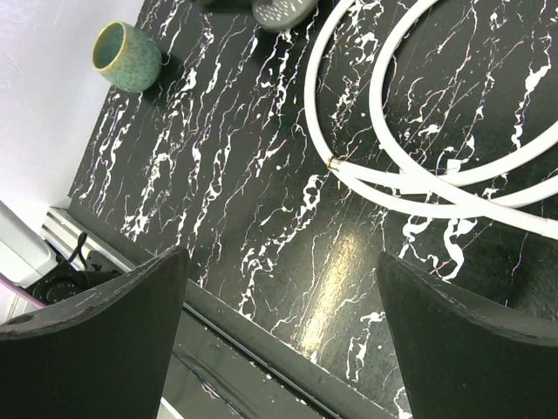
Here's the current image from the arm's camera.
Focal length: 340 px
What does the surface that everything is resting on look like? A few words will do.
Black marble-patterned surface with white veins
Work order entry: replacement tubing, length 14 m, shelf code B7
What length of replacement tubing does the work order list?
The work order lists 14 m of replacement tubing.
What depth does the camera see the small green cup at pixel (126, 57) at? Reply in plain English.
56 centimeters or so.
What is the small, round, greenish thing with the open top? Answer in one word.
Cup
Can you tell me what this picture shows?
A gripper's two dark fingers reach over a black, white-veined surface with a looped white hose or cable and a small green cup on it.
